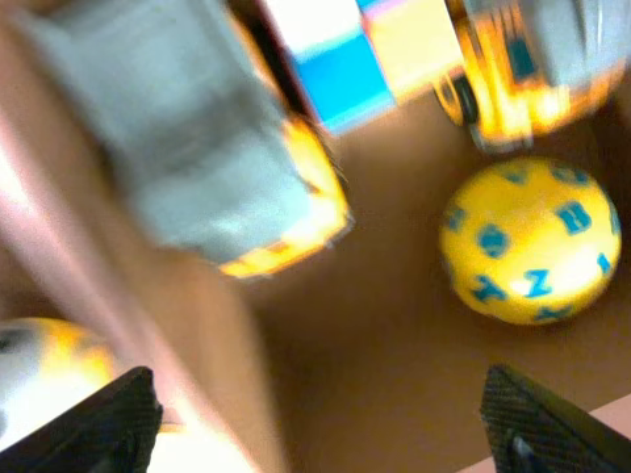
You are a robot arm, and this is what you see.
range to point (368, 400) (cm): 18
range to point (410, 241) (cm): 20
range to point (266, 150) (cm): 11
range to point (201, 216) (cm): 12
